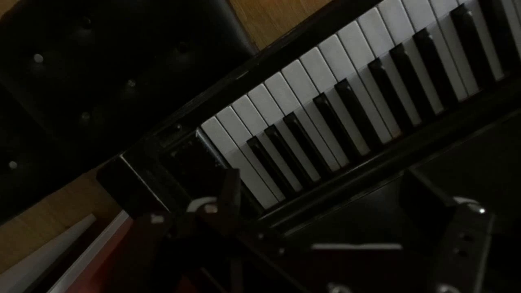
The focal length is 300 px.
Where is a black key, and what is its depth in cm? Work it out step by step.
Position in the image: (377, 68)
Opposite edges: (373, 61), (409, 132)
Span in the image = √((409 - 373)² + (132 - 61)²) = 80 px
Physical span ≈ 9.7 cm
Distance = focal length · physical span / span in the image = 300 · 9.7 / 80 = 36.4 cm
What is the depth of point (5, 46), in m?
0.612
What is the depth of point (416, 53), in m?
0.328
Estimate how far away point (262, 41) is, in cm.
104.1
